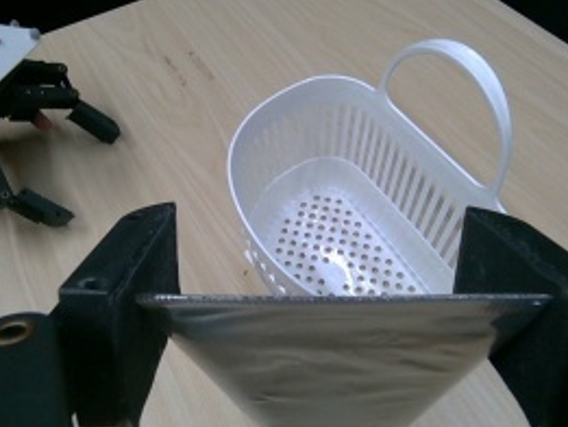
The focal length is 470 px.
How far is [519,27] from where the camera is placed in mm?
470

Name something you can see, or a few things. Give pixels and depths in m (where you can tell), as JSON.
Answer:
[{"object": "silver pouch", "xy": [344, 369]}, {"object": "white basket", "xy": [355, 190], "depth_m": 0.349}]

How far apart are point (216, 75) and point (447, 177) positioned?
0.27 metres

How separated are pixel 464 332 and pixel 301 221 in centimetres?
27.5

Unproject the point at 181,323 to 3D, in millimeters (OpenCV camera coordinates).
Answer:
(-16, 17, 73)

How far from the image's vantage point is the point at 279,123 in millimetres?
298

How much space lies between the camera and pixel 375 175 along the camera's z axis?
1.063 feet

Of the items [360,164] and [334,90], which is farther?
[360,164]

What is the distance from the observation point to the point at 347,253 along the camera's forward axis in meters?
0.33

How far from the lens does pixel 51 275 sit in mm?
332

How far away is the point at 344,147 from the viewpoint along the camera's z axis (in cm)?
33.2

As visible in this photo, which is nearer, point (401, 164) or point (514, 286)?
point (514, 286)

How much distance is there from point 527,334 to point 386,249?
0.847 ft

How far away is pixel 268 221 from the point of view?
342 mm

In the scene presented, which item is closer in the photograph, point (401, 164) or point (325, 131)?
point (401, 164)

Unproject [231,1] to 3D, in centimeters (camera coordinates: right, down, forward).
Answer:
(-5.7, -23.2, 50.8)

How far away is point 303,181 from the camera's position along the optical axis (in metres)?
0.35

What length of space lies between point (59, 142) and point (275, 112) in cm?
22.0
